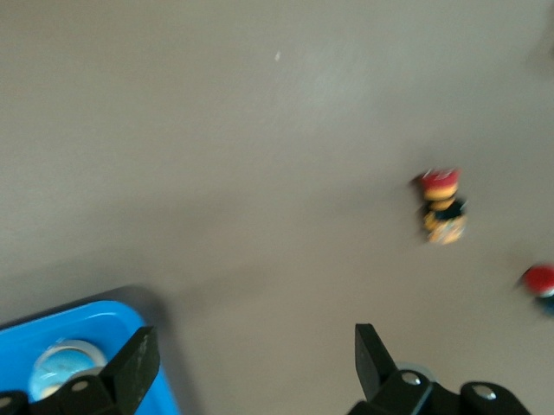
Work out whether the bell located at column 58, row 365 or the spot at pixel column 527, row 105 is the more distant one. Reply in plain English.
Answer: In this photo, of the bell located at column 58, row 365 and the spot at pixel column 527, row 105, the more distant one is the spot at pixel column 527, row 105.
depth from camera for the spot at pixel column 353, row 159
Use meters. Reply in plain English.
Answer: Along the camera's viewing axis, the spot at pixel column 353, row 159 is 0.368 m out.
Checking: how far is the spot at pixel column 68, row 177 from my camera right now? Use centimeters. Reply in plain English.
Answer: The estimated depth of the spot at pixel column 68, row 177 from the camera is 32.6 cm.
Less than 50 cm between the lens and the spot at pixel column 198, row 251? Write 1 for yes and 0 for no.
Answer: 1
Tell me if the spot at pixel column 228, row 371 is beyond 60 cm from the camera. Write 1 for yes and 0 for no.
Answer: 0
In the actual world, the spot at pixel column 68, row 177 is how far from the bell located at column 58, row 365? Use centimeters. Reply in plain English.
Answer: The bell located at column 58, row 365 lies at a distance from the spot at pixel column 68, row 177 of about 18.2 cm.
